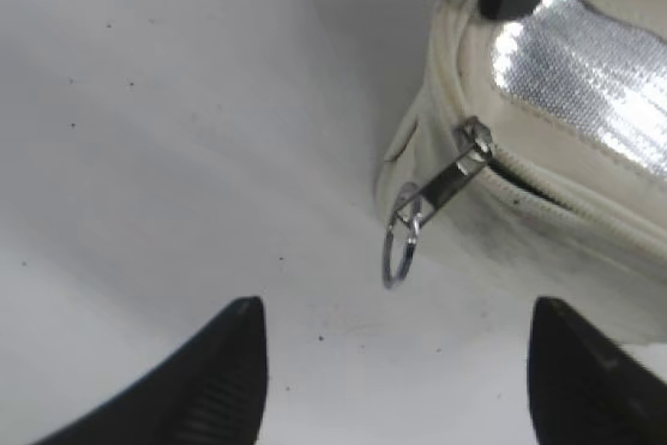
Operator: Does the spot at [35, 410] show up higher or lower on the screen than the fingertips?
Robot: lower
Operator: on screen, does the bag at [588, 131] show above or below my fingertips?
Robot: above
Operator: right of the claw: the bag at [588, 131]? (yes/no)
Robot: yes
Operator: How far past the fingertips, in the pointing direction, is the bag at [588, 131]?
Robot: approximately 49 millimetres
